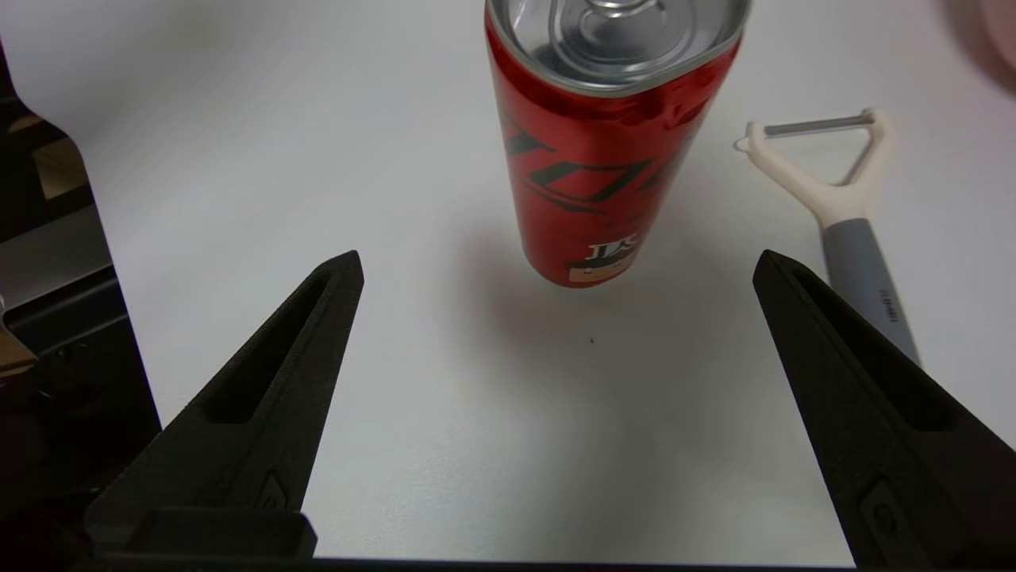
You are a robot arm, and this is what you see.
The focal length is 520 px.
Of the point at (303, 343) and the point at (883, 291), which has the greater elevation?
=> point at (303, 343)
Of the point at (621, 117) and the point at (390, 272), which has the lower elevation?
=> point at (390, 272)
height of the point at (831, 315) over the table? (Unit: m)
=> 0.141
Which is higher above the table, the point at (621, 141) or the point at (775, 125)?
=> point at (621, 141)
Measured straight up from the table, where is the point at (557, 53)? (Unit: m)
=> 0.149
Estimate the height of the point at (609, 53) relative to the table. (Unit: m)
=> 0.149
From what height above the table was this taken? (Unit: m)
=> 0.238
